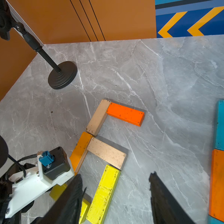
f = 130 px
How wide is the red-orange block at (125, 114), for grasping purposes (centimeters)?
Roughly 3.2 centimeters.
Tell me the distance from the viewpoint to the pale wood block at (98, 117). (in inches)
The depth is 12.2 inches.
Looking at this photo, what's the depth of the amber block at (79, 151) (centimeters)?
Close to 28.3 centimeters.
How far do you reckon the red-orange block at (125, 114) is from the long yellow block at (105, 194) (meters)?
~0.152 meters
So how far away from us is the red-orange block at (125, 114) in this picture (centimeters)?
29.0 centimeters from the camera.
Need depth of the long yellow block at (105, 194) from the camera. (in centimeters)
About 22.7 centimeters.
